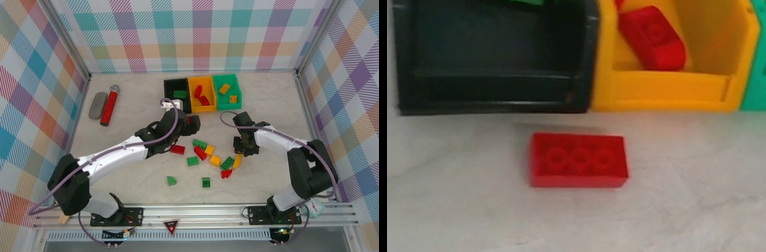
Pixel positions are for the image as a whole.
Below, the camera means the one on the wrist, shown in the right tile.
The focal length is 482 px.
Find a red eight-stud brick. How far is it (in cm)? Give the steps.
Location: (579, 158)
Edges: (529, 160), (627, 160)
Apparent size = 627 − 529 = 98 px
Physical size ≈ 6.5 cm
Distance from the camera = focal length × physical size / apparent size = 482 × 6.5 / 98 = 32.0 cm
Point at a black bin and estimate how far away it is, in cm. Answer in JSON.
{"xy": [486, 83], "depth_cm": 29.4}
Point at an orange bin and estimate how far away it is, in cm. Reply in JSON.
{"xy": [662, 95], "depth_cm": 34.3}
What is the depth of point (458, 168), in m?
0.308
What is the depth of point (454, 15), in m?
0.355
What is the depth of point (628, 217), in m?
0.333
